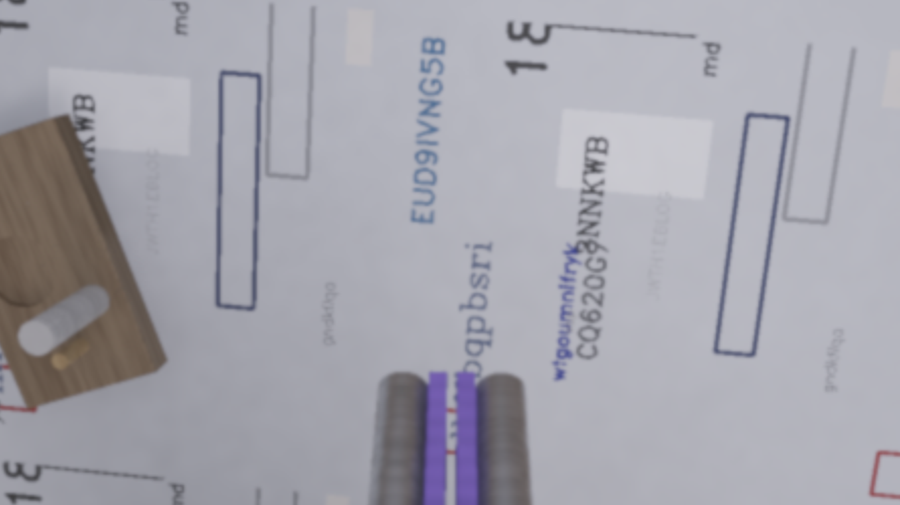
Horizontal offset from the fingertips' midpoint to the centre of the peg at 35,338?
0.168 m

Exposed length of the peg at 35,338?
0.045 m

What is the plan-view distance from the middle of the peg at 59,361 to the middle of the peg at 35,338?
0.019 m

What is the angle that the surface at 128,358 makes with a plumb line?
90 deg

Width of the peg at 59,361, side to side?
0.006 m

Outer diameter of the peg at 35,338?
0.012 m

